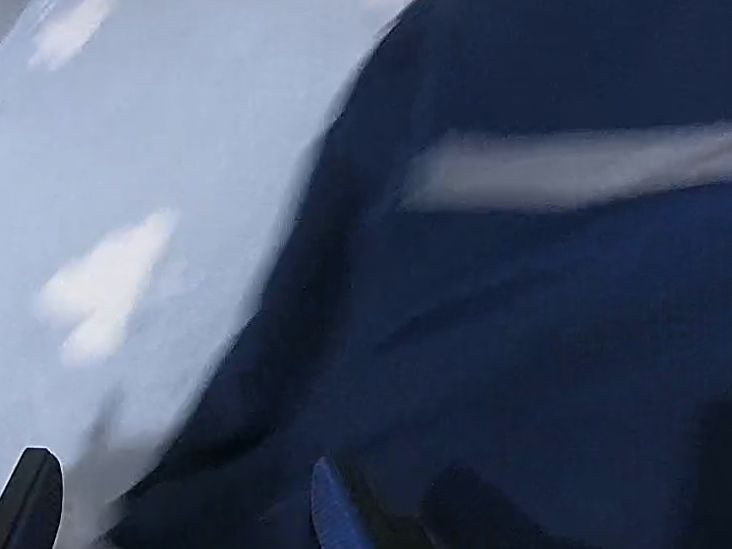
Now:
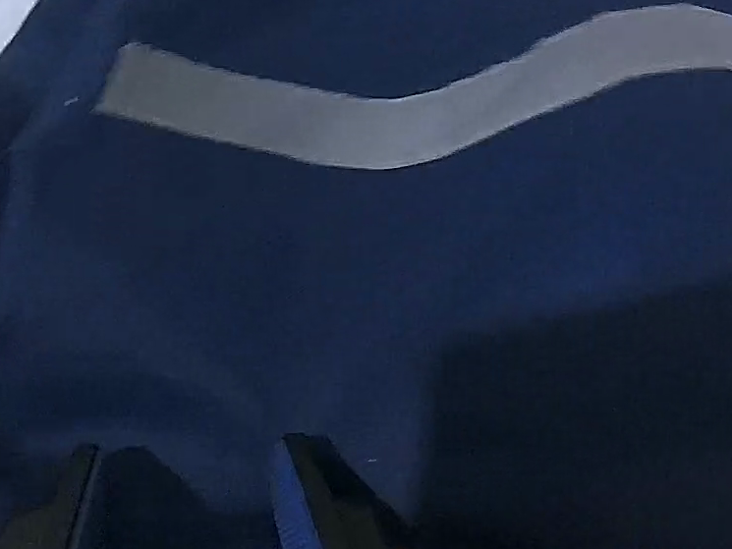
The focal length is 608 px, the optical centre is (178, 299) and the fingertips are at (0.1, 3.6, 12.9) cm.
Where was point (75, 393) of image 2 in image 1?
[415, 416]
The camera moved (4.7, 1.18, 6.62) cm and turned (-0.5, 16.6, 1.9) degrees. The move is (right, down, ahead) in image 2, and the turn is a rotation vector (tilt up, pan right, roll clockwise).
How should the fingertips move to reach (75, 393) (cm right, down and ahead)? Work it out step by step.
Same point in image 1: (415, 416)
Lens distortion: too large to triangulate
Estimated depth: about 14.0 cm
Right of the camera = (x - centre x) * depth / focal length = (75 - 178) * 14.0 / 608 = -2.4 cm
Down from the camera = (y - centre y) * depth / focal length = (393 - 299) * 14.0 / 608 = 2.2 cm
From the fingertips = (right, down, depth) - fingertips = (-2.4, 2.2, 14.0) - (0.1, 3.6, 12.9) = (-2.5, -1.4, 1.1) cm
If I closed now, would that point be between the fingertips? maybe
